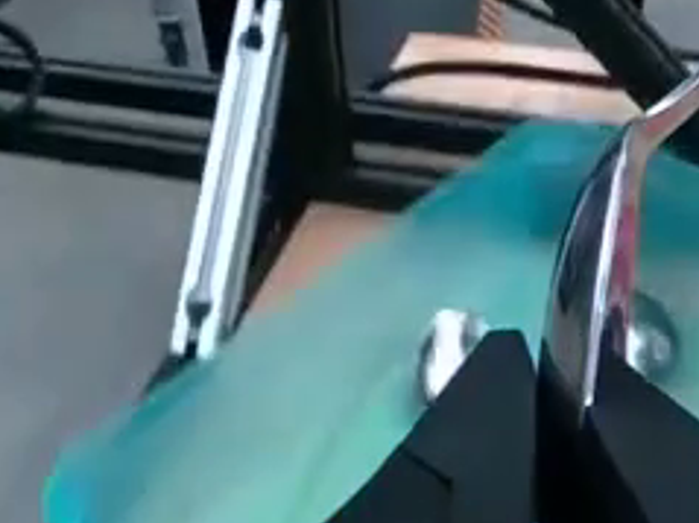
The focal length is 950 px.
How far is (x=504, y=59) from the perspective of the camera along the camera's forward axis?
1.820ft

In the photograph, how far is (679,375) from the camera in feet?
1.203

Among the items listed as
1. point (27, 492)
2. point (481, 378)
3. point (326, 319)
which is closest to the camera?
point (481, 378)

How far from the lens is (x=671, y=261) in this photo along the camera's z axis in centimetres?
38.5

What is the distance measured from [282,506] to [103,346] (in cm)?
125.7

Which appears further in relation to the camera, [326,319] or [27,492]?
[27,492]

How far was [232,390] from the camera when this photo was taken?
33.7cm

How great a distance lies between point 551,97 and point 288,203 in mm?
167

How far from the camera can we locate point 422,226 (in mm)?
382

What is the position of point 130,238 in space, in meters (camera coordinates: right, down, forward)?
(-0.389, -0.045, 1.757)

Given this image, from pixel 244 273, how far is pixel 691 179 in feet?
0.619

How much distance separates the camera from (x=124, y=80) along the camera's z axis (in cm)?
53.6

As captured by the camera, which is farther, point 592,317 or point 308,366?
point 308,366

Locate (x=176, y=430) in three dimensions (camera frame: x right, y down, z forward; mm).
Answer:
(-55, 54, 317)

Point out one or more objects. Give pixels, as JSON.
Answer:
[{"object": "turquoise spoon", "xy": [627, 238]}]

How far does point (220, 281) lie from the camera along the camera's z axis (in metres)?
0.397

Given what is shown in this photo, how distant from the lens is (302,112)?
0.437m

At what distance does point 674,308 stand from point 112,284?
1.379 meters
